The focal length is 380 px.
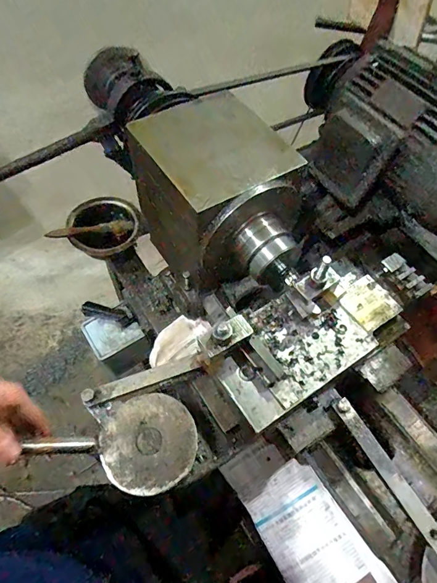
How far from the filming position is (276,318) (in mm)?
448

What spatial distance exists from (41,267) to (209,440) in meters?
1.38

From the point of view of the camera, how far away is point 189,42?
0.58 m

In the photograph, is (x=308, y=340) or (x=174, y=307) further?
(x=174, y=307)

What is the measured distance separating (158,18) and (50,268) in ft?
4.05

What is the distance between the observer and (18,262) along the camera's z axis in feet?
5.17

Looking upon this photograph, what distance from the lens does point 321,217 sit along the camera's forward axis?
68.8 cm

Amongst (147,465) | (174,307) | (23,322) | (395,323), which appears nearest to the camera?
(147,465)

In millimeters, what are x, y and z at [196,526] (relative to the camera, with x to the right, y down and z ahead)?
(-30, 319, 518)

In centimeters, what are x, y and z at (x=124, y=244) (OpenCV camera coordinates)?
(-17.0, -8.5, 69.5)

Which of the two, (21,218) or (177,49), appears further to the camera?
(21,218)

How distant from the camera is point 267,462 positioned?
1.735 ft

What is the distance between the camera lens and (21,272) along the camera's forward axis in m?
1.58

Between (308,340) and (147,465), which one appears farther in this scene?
(308,340)

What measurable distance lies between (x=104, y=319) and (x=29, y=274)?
1046 millimetres

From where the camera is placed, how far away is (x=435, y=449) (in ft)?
1.50

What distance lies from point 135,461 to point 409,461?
329 millimetres

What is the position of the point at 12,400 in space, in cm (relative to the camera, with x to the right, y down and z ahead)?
(-22.1, 11.7, 41.0)

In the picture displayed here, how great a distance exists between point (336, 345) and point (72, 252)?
131.2 cm

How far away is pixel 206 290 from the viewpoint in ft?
1.78

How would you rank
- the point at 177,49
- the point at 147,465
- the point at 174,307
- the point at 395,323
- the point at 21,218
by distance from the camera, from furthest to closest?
the point at 21,218 > the point at 174,307 > the point at 177,49 > the point at 395,323 > the point at 147,465

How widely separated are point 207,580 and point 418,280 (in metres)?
0.48

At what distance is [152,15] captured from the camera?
511 mm
